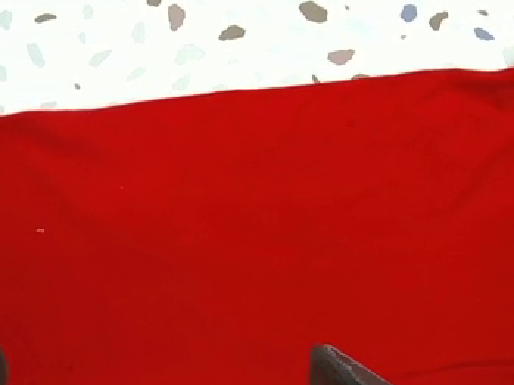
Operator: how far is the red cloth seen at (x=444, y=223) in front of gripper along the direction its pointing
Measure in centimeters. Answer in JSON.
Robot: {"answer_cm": 18.6}
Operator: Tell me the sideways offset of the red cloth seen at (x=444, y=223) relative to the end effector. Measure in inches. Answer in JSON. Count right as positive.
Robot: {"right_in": 7.0}
